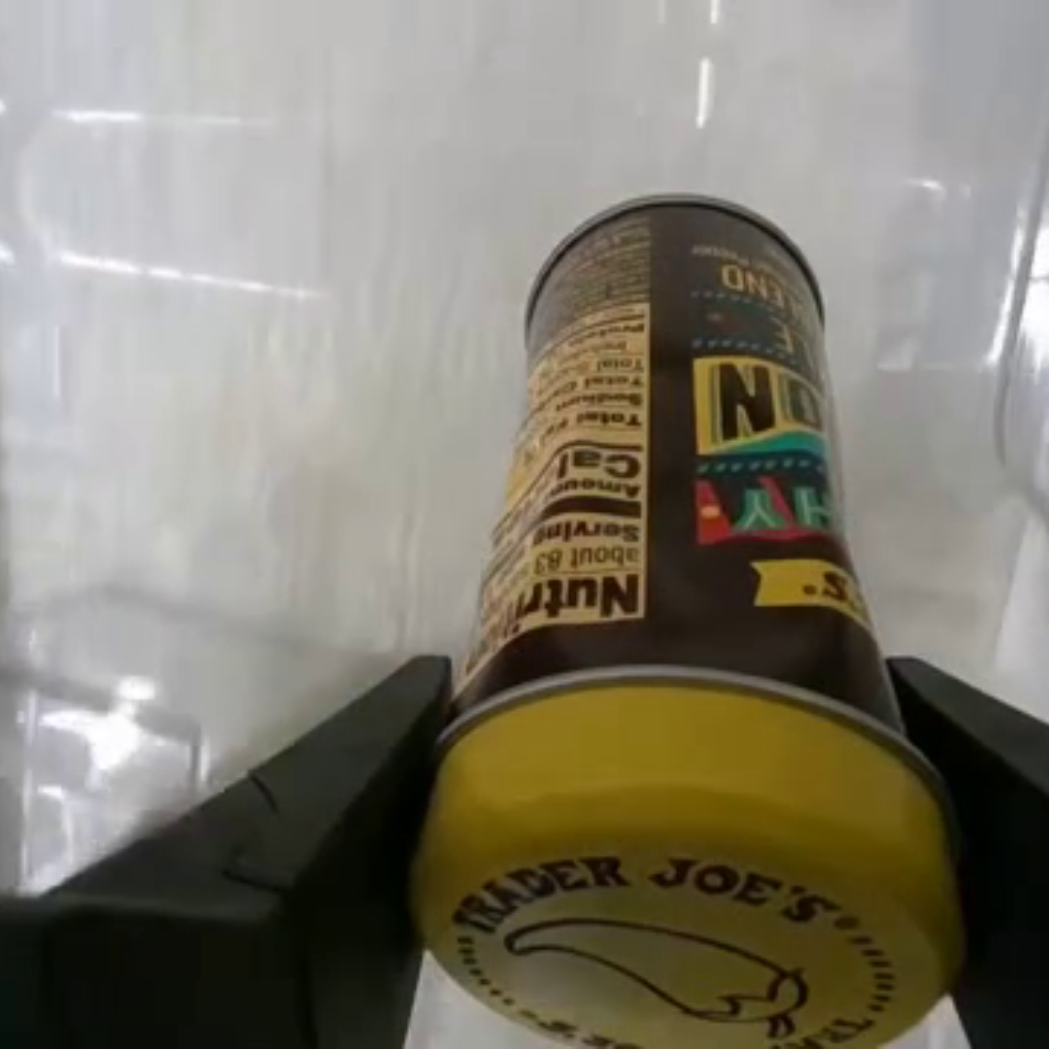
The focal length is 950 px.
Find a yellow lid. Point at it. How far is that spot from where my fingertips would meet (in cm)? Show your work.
Where the fingertips would meet: pixel (669, 699), depth ≈ 11.0 cm
Yellow lid: pixel (686, 887), depth ≈ 7.1 cm
Ahead = object depth - fingertip depth = 7.1 - 11.0 = -3.9 cm
Right of the fingertips ≈ -0.2 cm
Down from the fingertips ≈ 0.8 cm
Total distance = √(ahead² + right² + down²) = √((-3.9)² + (-0.2)² + 0.8²) = 4.0 cm
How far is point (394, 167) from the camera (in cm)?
24.5
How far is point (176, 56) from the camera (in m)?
0.250
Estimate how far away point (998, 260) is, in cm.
22.1
